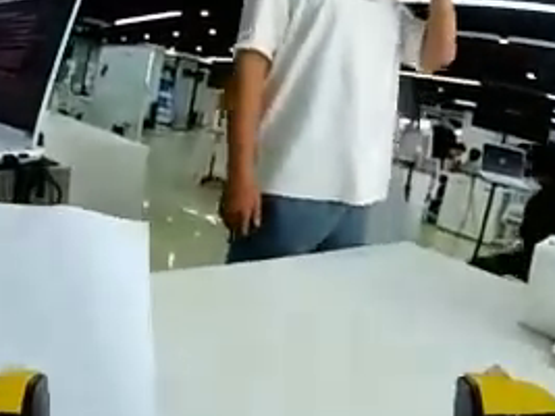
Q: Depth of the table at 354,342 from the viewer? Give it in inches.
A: 20.6
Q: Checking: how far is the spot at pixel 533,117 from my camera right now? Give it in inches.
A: 109.8
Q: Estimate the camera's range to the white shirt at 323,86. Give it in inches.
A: 35.6
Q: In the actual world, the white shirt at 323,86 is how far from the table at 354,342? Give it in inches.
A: 22.5
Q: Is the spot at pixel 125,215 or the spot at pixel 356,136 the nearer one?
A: spot at pixel 356,136
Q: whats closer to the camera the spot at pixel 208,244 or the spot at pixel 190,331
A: spot at pixel 190,331
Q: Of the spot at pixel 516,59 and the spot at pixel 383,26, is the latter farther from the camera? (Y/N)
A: N
